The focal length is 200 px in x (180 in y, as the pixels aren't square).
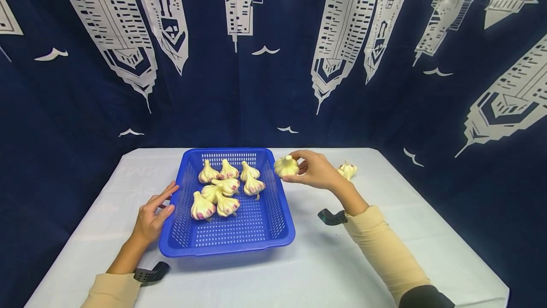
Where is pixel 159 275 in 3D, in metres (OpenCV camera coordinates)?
(-0.217, 0.268, 0.406)

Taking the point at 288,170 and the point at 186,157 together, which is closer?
the point at 288,170

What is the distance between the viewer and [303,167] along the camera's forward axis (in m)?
0.502

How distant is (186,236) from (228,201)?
0.128 meters

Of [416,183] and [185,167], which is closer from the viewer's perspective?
[185,167]

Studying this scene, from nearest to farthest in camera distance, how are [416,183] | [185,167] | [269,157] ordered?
[185,167] < [269,157] < [416,183]

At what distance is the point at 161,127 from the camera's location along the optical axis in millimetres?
696

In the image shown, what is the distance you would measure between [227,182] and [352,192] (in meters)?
0.328

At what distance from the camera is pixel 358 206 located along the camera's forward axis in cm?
39.8

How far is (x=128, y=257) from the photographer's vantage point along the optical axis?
1.264ft

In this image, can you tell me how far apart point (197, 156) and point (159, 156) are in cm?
23.1

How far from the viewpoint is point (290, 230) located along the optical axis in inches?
16.87

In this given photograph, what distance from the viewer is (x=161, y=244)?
377mm

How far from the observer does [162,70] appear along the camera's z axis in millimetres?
558

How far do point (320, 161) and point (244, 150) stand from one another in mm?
301

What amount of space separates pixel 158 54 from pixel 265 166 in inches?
17.46

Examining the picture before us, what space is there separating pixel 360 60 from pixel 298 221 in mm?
549

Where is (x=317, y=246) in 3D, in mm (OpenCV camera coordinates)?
(122, 252, 500)

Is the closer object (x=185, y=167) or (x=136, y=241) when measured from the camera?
(x=136, y=241)

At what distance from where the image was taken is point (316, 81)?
0.663 metres

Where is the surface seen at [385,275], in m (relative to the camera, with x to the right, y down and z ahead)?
(0.206, 0.236, 0.358)

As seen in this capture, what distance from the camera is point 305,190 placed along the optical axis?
662mm

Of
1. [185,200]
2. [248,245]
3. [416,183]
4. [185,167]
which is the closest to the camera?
[248,245]
